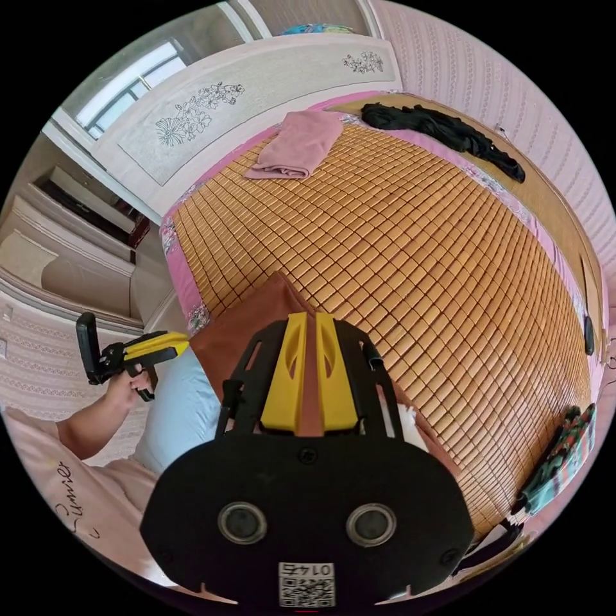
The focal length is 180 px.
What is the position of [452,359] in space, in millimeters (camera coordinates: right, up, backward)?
(268, -85, -262)

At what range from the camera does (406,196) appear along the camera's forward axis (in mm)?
345

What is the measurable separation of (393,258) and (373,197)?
0.563 ft

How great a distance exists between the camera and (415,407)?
0.251 meters

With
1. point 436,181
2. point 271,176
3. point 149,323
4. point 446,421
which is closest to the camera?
point 446,421

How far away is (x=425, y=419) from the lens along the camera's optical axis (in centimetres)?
24.3

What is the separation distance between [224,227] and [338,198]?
0.328 meters

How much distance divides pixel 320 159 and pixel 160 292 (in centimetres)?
168.2

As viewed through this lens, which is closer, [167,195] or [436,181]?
[436,181]

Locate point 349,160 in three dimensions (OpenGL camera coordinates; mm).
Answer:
(125, 462, -420)

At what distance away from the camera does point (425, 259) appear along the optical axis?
31.1 cm

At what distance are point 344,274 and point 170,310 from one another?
1443 millimetres

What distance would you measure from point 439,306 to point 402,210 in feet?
0.760

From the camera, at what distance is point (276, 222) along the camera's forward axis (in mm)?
406

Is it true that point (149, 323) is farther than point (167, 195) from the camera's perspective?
Yes

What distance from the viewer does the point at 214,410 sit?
0.357m

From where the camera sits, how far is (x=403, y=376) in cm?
27.5

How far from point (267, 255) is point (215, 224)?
10.21 inches

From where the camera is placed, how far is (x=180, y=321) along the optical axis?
113.9 centimetres

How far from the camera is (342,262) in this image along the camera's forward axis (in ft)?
1.128

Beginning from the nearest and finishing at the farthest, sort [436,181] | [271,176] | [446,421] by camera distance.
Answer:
1. [446,421]
2. [436,181]
3. [271,176]

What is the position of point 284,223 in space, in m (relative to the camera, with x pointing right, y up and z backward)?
(-0.057, 0.216, -0.402)

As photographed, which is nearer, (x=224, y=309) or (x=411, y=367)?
(x=411, y=367)
